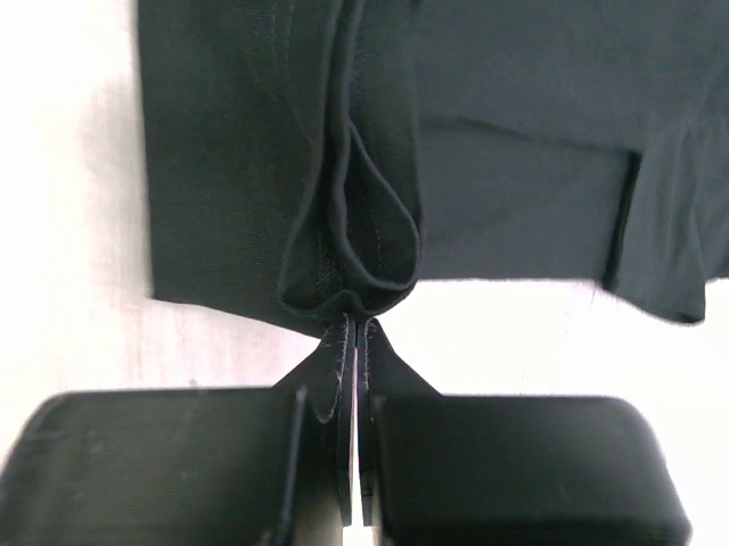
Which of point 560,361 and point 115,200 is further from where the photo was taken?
point 560,361

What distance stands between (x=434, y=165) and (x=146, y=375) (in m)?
0.185

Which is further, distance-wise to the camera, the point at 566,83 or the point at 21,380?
the point at 566,83

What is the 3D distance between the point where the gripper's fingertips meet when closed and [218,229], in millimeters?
83

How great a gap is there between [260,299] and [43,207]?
0.091 m

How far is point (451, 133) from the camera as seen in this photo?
0.256 metres

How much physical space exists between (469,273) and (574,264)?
11.0 centimetres

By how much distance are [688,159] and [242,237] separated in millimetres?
388

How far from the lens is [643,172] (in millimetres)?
345

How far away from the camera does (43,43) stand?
15.8cm

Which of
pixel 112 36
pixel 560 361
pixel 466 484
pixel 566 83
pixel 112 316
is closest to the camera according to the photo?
pixel 466 484

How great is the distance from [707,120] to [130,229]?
45.4cm

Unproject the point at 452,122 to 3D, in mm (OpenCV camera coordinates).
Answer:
(49, -85, 252)

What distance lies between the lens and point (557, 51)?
0.931 feet

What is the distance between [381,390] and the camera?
0.277 feet

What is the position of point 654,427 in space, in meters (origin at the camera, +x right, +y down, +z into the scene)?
(0.323, 0.174, 0.495)

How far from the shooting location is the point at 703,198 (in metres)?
0.405

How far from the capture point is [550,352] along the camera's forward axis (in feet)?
1.178

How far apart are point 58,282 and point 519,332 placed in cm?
28.7

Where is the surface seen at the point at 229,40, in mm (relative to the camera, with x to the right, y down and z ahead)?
(-52, -89, 169)

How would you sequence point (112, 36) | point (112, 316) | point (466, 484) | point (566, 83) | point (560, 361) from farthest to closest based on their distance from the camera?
point (560, 361) → point (566, 83) → point (112, 316) → point (112, 36) → point (466, 484)

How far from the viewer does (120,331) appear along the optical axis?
0.632 feet

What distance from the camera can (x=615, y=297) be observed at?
0.390 metres

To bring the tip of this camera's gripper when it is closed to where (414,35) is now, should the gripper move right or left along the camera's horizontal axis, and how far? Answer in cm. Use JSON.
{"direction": "right", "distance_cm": 2.7}

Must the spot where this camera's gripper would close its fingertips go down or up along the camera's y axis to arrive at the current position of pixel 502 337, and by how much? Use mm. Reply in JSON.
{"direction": "down", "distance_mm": 29}

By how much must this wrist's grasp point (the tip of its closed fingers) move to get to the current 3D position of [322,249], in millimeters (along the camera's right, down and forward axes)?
(-13, -26, 11)

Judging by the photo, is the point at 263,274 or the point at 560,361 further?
the point at 560,361
